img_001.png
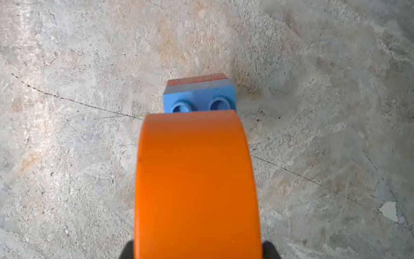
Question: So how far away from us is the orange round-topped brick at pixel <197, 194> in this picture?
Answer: 3.4in.

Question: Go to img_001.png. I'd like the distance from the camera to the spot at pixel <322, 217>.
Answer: 11.6in.

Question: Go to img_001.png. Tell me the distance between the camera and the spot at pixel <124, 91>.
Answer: 9.7in.

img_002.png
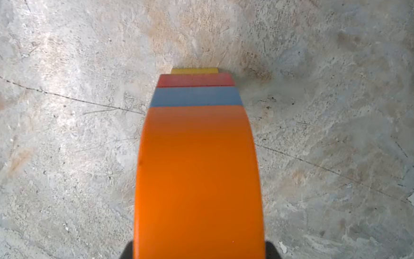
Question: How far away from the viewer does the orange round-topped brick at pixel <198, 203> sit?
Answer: 3.2in.

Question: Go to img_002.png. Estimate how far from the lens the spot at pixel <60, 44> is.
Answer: 8.1in.

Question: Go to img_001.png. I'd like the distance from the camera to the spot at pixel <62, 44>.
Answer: 9.1in.

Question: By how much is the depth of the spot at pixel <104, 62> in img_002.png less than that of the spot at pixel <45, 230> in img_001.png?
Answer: 2.3in.

